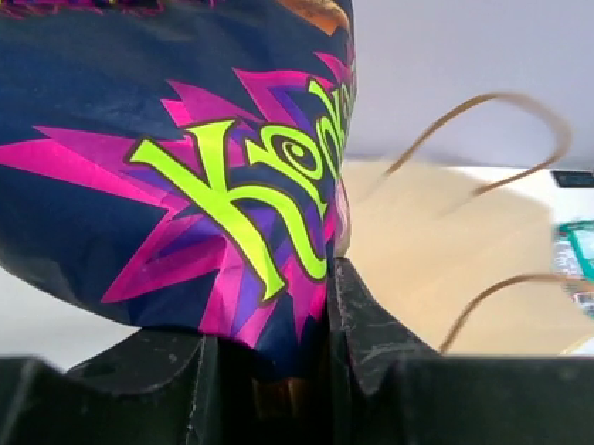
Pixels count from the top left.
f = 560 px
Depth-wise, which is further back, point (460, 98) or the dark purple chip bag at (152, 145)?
point (460, 98)

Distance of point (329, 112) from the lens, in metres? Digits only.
0.140

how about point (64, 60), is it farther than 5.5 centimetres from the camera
yes

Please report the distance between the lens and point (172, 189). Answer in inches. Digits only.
3.9

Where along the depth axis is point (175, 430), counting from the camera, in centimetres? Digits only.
6.2

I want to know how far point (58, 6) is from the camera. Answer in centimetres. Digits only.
13.6

